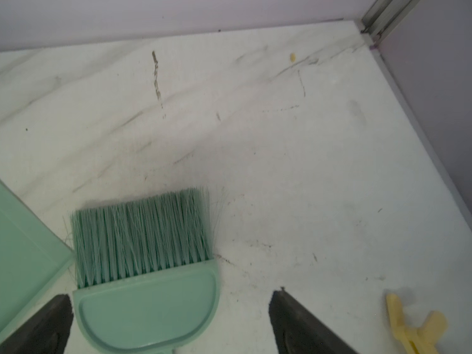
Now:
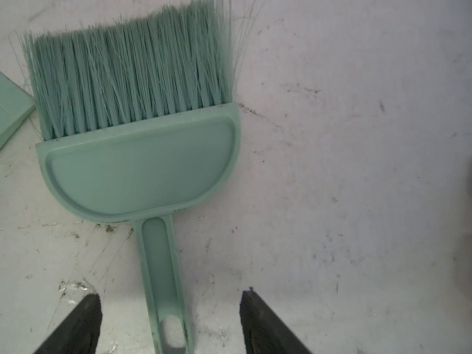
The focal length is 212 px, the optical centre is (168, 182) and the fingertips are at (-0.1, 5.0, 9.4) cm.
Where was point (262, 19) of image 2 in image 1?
[230, 194]
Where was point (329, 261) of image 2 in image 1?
out of view
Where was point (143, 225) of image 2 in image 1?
out of view
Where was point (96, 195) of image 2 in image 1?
[115, 332]
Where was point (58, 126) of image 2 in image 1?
[90, 276]
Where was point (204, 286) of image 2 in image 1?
out of view
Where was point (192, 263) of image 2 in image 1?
out of view
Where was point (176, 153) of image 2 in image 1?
[175, 297]
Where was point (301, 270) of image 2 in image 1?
out of view
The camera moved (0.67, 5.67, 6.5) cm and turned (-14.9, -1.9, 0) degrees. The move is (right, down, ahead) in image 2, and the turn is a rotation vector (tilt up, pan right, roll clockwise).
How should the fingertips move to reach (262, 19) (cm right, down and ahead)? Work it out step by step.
Same point in image 1: (230, 194)
Lens distortion: small, but non-square pixels can throw off triangulation
Estimated depth ≈ 13.8 cm
Right of the camera ≈ 6.2 cm
Down from the camera ≈ -10.0 cm
From the fingertips = (right, down, depth) - fingertips = (6.2, -10.0, 13.8) - (-0.1, 5.0, 9.4) = (6.3, -15.0, 4.4) cm
Between the fingers? no
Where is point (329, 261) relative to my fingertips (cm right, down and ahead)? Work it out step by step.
Same point in image 1: out of view, so can't triangulate
Estimated depth ≈ 12.2 cm
Right of the camera ≈ 9.3 cm
Down from the camera ≈ 4.3 cm
From the fingertips = (right, down, depth) - fingertips = (9.3, 4.3, 12.2) - (-0.1, 5.0, 9.4) = (9.4, -0.7, 2.8) cm
Between the fingers? no
